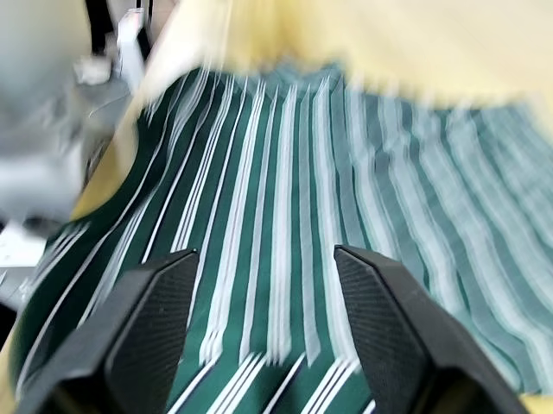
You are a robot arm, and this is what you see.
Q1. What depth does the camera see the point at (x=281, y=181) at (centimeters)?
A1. about 22.5 cm

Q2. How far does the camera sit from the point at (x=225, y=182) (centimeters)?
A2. about 22.0 cm

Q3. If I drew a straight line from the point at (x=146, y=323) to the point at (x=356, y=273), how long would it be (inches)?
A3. about 2.3 in

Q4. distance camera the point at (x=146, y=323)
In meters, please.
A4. about 0.064 m

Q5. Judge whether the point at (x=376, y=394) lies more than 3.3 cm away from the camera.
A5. yes

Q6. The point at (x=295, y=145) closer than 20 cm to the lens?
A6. no

